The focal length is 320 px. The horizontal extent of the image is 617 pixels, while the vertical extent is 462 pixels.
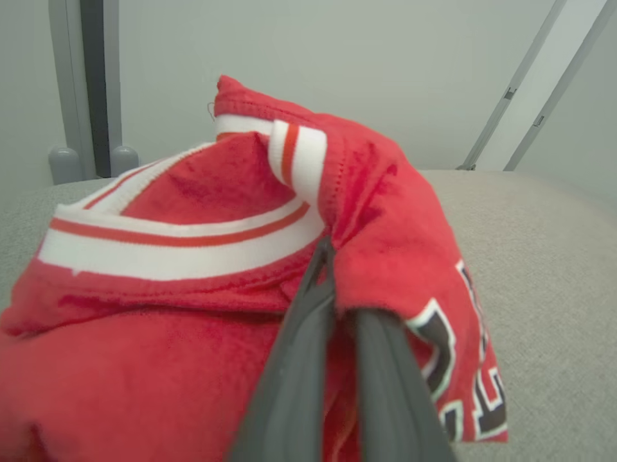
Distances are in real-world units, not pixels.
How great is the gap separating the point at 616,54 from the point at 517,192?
60.0 centimetres

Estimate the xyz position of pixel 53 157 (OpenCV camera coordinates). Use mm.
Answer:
(-376, -109, 490)

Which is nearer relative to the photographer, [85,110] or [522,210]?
[522,210]

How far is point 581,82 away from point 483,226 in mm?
795

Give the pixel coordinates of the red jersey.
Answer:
(191,256)

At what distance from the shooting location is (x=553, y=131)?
2.768 feet

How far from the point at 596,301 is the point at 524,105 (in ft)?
3.019

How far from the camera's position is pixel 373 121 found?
76.4 cm

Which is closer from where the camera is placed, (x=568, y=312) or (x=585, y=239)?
(x=568, y=312)

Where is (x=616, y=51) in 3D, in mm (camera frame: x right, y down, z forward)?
(742, -437, 647)

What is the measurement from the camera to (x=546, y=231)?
346mm

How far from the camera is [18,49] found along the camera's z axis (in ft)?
1.312

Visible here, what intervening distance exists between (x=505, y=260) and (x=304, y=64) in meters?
0.503

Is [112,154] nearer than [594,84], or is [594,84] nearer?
[112,154]

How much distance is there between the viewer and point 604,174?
0.695 metres

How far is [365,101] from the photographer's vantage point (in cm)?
71.2

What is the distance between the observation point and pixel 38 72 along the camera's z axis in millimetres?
424

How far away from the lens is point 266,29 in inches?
20.51
